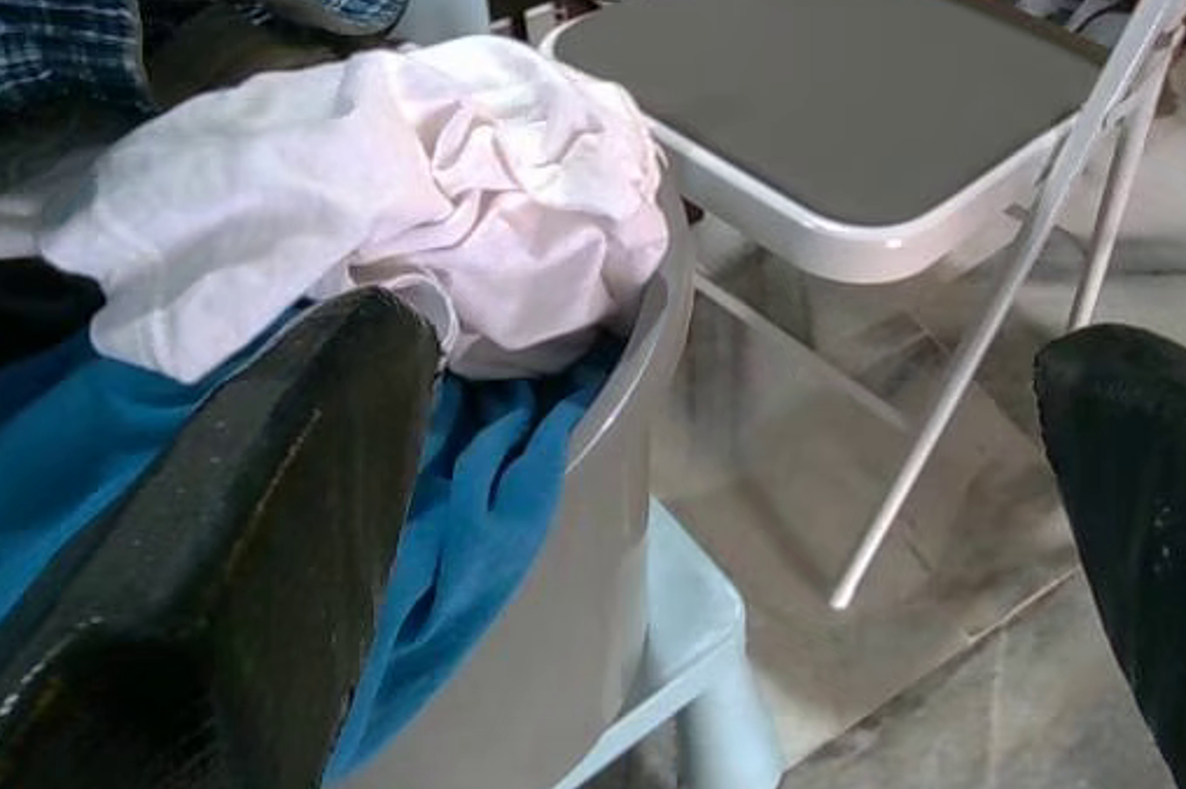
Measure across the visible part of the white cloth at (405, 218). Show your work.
Actual size: about 17.0 cm
Endpoints: (56, 265), (656, 185)
Size in the image = sqrt((656 - 56)^2 + (265 - 185)^2) = 605 px
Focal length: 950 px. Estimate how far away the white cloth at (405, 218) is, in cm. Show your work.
Distance = focal length * actual size / size in the image = 950 * 17.0 / 605 = 26.7 cm
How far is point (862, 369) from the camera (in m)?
1.064
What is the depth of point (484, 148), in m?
0.285
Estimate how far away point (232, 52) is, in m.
0.321
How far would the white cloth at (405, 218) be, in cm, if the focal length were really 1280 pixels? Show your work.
Distance = focal length * actual size / size in the image = 1280 * 17.0 / 605 = 36.0 cm
